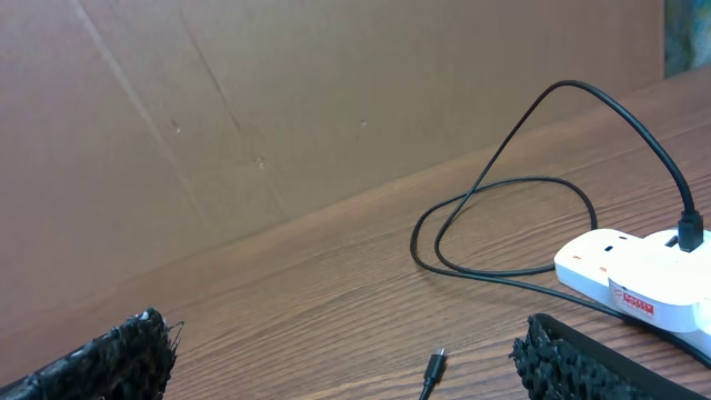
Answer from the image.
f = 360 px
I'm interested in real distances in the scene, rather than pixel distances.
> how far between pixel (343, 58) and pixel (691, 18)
Approx. 52.7 cm.
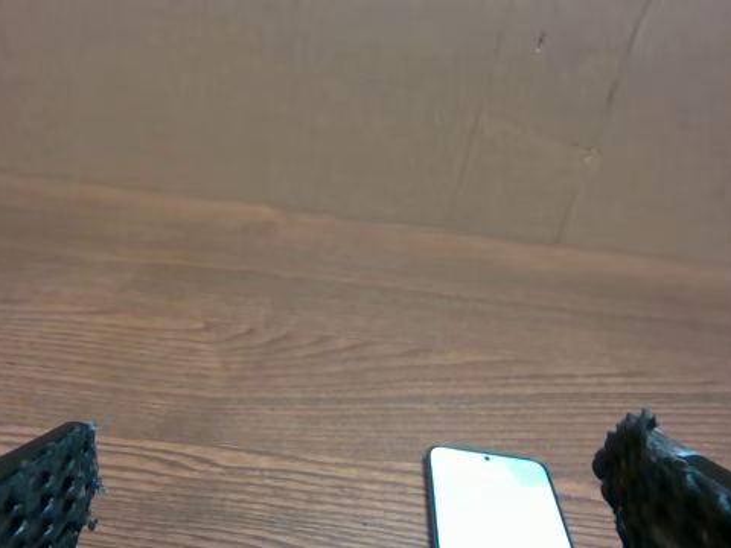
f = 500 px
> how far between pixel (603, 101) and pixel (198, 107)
Approx. 46.6 cm.
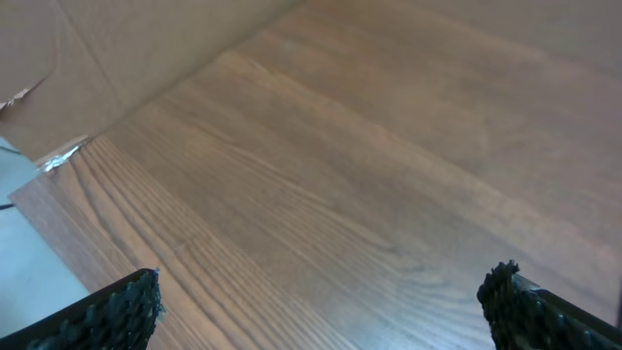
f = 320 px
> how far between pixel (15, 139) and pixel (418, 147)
Approx. 55.6 cm.
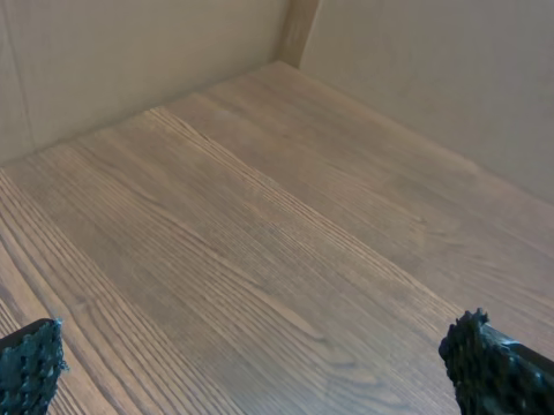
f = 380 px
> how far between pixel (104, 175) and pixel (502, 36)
Approx. 68.1 cm.
